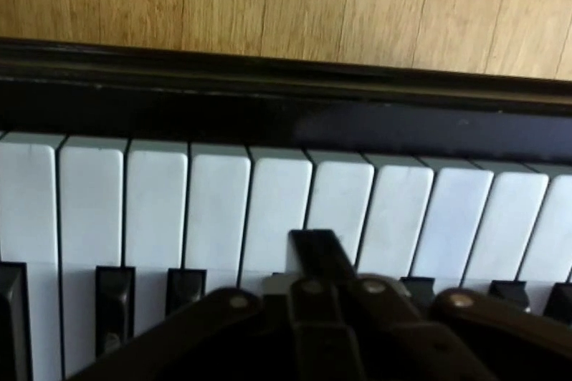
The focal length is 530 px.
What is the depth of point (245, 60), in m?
0.246
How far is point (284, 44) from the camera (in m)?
0.904
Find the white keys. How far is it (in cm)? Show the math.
Pixel: (213, 213)
Edge pixels: (187, 216), (244, 221)
Size in the image = sqrt((244 - 187)**2 + (221 - 216)**2) = 57 px
Real size ~ 2.2 cm
Depth = focal length * real size / size in the image = 530 * 2.2 / 57 = 20.5 cm
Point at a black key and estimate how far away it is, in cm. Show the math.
Pixel: (115, 305)
Edge pixels: (95, 311), (133, 311)
Size in the image = 133 - 95 = 38 px
Real size ~ 1.5 cm
Depth = focal length * real size / size in the image = 530 * 1.5 / 38 = 20.9 cm
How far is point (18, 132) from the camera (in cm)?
20.2
